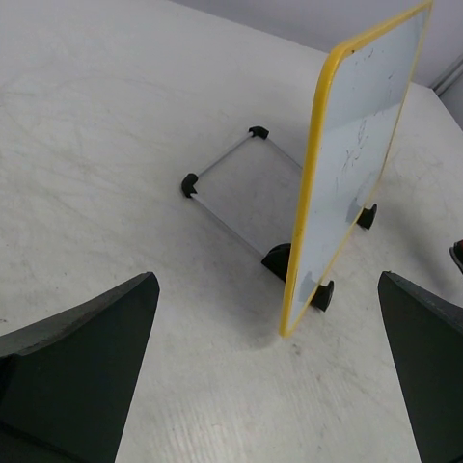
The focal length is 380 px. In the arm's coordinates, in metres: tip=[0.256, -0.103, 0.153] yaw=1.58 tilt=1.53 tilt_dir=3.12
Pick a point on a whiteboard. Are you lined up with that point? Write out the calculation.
Whiteboard: at (367, 72)
Where the gripper would land if it went straight down: (169, 377)
Gap right in the picture ≈ 0.047 m
Gap up in the picture ≈ 0.135 m
Picture right, in the arm's axes = (cos(yaw), sin(yaw)) = (cos(1.58), sin(1.58)) = (-0.009, 1.000)
Picture up, in the arm's axes = (-sin(yaw), cos(yaw)) = (-1.000, -0.009)
Move = gap right × picture right + gap up × picture up = 0.047 × (-0.009, 1.000) + 0.135 × (-1.000, -0.009) = (-0.135, 0.046) m
New position = tip + move = (0.256, -0.103) + (-0.135, 0.046) = (0.121, -0.057) m
Length of the move = √((-0.135)² + 0.046²) = 0.143 m
Lined up (within 0.02 m)? 0.143 ≥ 0.02, so no
